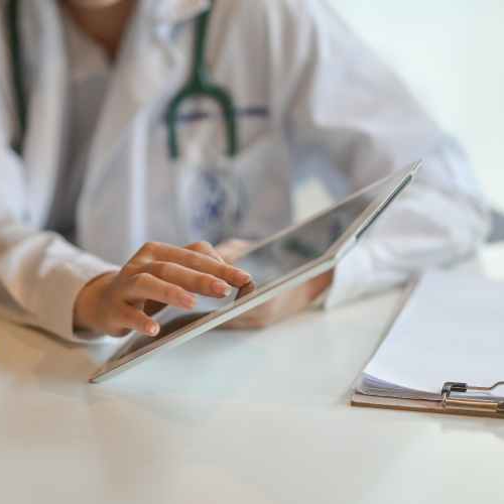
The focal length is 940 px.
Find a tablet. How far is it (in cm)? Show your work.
Pixel: (268, 270)
Endpoints: (90, 379), (419, 167)
Span in pixels = √((419 − 90)² + (379 − 167)²) = 391 px
Actual span ≈ 27.0 cm
Depth = focal length × actual span / span in pixels = 940 × 27.0 / 391 = 64.9 cm
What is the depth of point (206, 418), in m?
0.635
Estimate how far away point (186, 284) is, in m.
0.659
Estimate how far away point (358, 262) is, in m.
0.834
